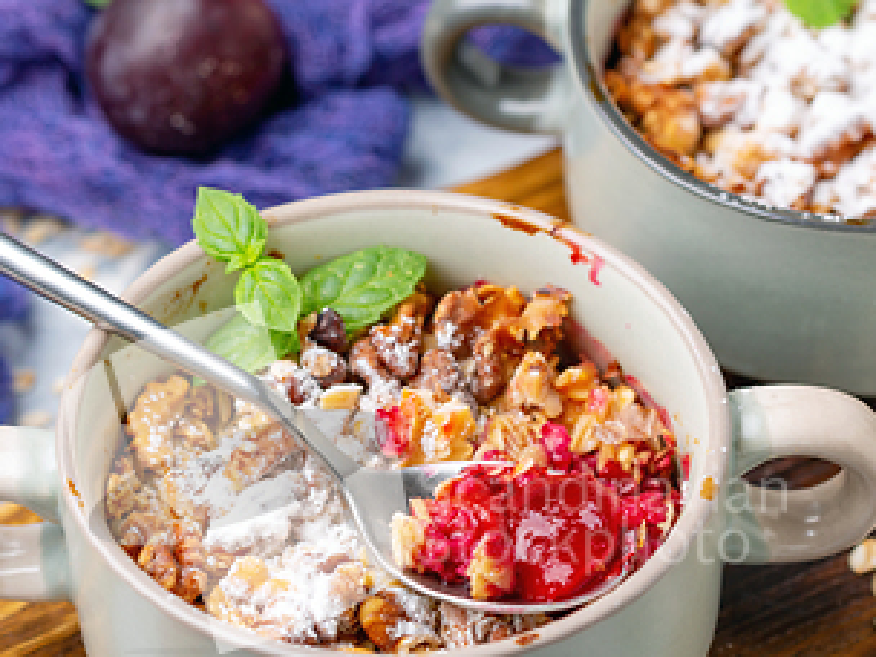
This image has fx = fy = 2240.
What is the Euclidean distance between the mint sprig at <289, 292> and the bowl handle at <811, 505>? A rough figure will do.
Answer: 10 centimetres
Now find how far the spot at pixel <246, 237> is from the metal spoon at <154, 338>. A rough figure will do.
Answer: 3 centimetres
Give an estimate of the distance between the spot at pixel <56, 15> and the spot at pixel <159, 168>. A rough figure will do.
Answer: 5 centimetres
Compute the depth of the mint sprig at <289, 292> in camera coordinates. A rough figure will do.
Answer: 39 centimetres
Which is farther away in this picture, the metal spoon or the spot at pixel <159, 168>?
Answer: The spot at pixel <159, 168>
